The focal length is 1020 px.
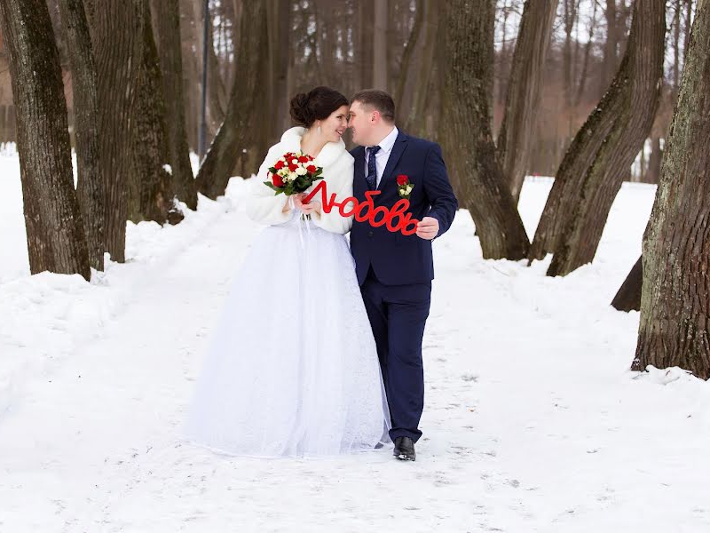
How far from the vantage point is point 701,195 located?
725 cm

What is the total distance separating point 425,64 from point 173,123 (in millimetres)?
6087

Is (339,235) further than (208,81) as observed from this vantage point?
No

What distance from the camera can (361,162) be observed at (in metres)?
5.96

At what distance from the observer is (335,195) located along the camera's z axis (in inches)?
229

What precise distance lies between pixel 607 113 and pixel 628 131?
0.37 metres

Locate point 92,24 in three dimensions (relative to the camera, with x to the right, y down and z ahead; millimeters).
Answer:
(-3306, -3048, 12857)

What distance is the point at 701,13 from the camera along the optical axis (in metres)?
7.23

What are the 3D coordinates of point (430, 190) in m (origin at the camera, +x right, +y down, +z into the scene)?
(0.43, -0.43, 5.80)

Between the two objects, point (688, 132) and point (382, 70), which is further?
point (382, 70)

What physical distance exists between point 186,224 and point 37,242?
743 cm

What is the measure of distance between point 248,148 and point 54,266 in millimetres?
17205

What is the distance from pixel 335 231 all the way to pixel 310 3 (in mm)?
39167

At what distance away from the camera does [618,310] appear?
9.83m

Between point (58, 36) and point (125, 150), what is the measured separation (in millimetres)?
15553

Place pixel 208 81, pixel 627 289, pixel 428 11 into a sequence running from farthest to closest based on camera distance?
pixel 208 81
pixel 428 11
pixel 627 289

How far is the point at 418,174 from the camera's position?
580cm

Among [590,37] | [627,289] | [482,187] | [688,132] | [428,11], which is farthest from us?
[590,37]

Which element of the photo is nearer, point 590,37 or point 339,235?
point 339,235

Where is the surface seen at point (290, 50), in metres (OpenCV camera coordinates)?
(-2.19, -7.35, 34.77)

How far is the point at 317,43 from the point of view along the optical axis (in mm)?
42583

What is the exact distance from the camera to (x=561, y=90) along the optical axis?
52.2 metres

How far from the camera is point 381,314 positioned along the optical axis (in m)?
6.04
